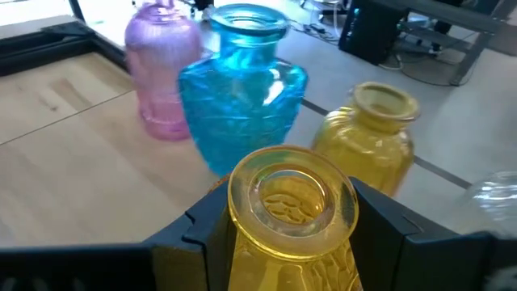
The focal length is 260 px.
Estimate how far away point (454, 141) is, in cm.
175.5
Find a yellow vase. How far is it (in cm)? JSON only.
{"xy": [292, 234], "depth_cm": 8.2}
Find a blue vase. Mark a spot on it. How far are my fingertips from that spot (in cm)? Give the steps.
Where the fingertips would meet: pixel (289, 190), depth ≈ 10.9 cm
Blue vase: pixel (241, 96), depth ≈ 15.8 cm
Ahead = object depth - fingertip depth = 15.8 - 10.9 = 4.9 cm
Right of the fingertips ≈ -2.4 cm
Down from the fingertips ≈ -4.8 cm
Total distance = sqrt(ahead^2 + right^2 + down^2) = sqrt(4.9^2 + (-2.4)^2 + (-4.8)^2) = 7.3 cm
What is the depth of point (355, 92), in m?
0.138
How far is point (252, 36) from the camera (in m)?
0.144
